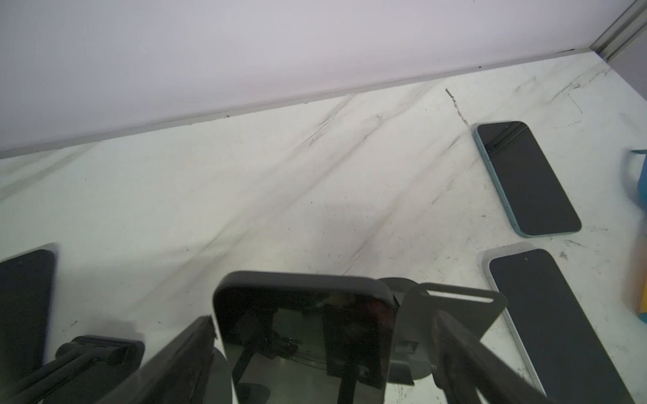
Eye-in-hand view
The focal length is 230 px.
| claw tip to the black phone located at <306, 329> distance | 0.3 inches. |
